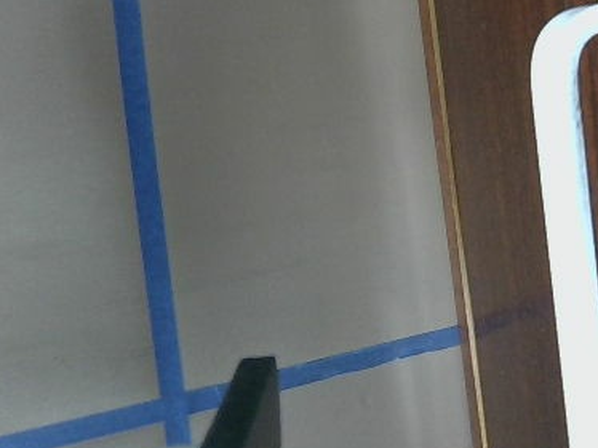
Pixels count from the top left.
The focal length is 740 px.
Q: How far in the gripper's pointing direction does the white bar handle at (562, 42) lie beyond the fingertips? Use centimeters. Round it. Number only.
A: 4
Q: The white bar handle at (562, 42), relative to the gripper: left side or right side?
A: right
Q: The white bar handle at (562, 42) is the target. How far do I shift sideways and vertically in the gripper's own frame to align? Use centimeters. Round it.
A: 3 to the right and 7 up
